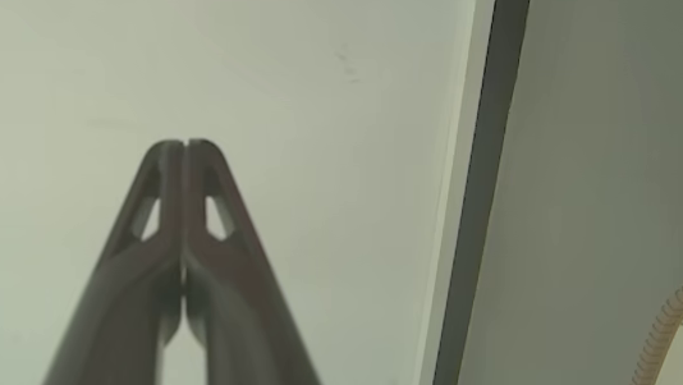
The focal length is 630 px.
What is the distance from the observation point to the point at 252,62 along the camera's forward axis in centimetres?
65.3

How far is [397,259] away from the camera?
848mm

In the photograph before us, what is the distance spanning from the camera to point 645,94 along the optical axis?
619 millimetres

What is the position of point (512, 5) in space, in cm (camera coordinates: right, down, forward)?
(17.6, -19.8, 70.0)

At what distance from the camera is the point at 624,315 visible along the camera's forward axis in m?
0.686

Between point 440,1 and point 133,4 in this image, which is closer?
point 133,4

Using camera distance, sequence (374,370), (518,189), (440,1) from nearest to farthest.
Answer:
(440,1)
(518,189)
(374,370)

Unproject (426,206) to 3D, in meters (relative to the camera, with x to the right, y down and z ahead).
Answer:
(0.100, 0.015, 0.820)

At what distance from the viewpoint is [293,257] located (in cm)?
79.6

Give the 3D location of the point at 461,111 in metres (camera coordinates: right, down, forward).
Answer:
(0.133, -0.094, 0.761)

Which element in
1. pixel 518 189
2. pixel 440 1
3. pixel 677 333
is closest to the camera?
pixel 677 333

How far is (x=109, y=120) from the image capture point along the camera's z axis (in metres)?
0.633

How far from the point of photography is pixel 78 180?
25.75 inches

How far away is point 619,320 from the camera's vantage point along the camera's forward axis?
693 millimetres

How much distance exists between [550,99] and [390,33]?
18.6cm

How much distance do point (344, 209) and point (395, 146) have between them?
97 mm

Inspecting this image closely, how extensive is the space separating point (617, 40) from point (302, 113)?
0.307m

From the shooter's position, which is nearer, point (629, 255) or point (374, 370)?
point (629, 255)

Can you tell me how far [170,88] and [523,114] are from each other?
1.310 feet

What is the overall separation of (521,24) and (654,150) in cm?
19.1

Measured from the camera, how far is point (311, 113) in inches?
27.76

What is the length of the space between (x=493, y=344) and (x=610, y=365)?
0.199 meters

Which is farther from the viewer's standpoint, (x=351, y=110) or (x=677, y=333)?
(x=351, y=110)
